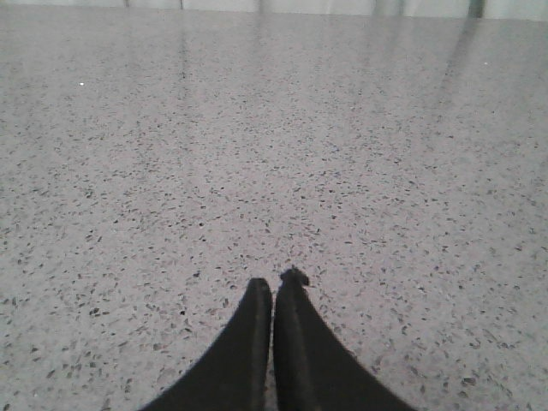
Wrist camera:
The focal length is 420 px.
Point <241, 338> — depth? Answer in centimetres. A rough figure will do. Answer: 8 centimetres
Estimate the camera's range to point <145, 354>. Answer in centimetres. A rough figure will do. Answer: 15 centimetres
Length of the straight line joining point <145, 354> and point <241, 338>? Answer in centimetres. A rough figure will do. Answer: 8 centimetres
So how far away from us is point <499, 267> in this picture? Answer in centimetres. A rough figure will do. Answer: 19 centimetres
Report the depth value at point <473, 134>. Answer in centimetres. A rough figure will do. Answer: 30 centimetres
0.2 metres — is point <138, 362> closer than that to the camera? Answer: yep
